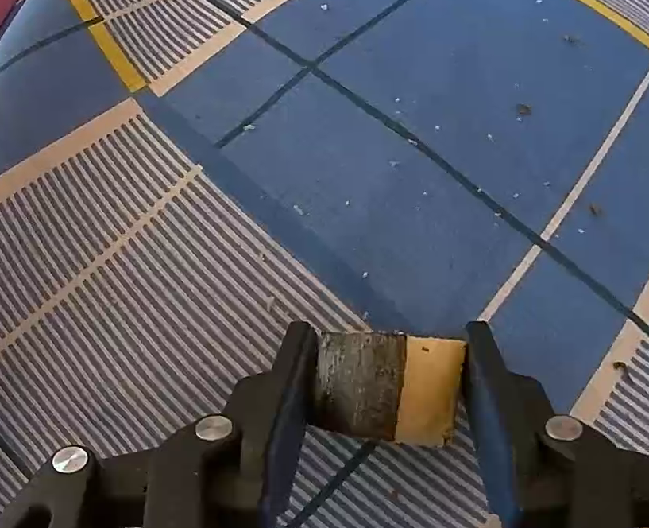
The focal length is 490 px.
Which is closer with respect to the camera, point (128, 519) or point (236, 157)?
point (128, 519)

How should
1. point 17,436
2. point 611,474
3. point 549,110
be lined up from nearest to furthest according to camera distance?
1. point 611,474
2. point 17,436
3. point 549,110

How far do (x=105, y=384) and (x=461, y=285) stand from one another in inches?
4.11

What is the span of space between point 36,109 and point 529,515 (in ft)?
0.567

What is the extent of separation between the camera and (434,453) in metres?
0.117

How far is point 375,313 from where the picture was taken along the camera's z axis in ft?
0.429

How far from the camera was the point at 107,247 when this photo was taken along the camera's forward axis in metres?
0.141

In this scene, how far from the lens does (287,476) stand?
8.7 centimetres

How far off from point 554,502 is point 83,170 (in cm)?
15.7

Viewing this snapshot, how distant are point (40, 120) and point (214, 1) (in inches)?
3.29

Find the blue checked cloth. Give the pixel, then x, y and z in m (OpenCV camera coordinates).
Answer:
[477,87], at (0.051, -0.059, 0.152)

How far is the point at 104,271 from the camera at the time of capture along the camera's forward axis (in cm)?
13.9

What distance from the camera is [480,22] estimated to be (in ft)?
0.528

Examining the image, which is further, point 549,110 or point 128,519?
point 549,110

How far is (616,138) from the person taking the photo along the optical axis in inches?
5.57

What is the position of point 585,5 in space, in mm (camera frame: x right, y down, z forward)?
(107, -106, 160)

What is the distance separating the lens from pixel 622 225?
0.132 meters

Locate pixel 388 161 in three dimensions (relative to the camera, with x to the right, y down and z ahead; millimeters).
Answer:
(19, -31, 145)
